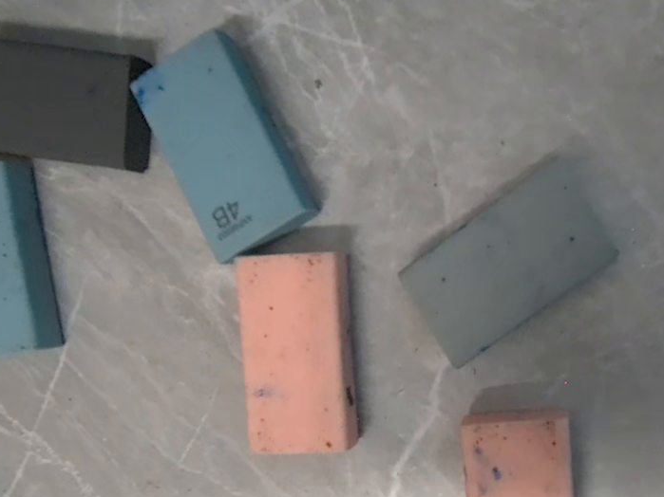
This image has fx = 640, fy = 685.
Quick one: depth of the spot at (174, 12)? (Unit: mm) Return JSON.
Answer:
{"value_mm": 178}
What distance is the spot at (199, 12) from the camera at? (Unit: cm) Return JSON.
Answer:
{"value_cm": 17.6}
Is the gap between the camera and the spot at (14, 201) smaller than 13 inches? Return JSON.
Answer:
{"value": true}
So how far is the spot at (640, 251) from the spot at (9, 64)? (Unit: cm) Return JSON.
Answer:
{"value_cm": 15.5}
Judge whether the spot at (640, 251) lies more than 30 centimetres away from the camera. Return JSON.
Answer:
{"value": false}
